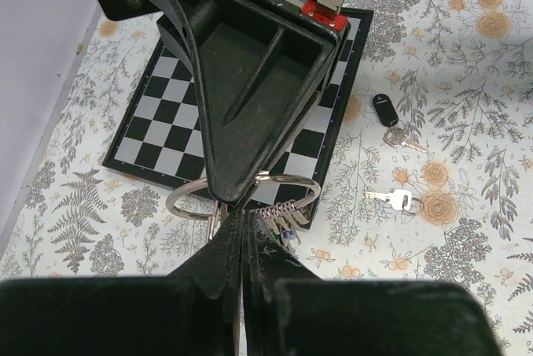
When the checkerboard at (x=154, y=152) is dragged toward the photo's centre, which side of it trails, right or left? Format: JSON
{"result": "left"}
Which side of the frame should the arm head for if it wants to avoid the checkerboard at (x=154, y=152): left or right? Format: JSON
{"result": "right"}
To extend this photo's scene beyond the silver key at (x=399, y=198), continuing away from the gripper, should I add canvas on the right or left edge? Format: JSON
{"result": "right"}
If the gripper closed right now aiming at the silver key at (x=399, y=198), on which side of the silver key at (x=399, y=198), from the camera's view, would the gripper close, right or left? Format: JSON
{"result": "left"}
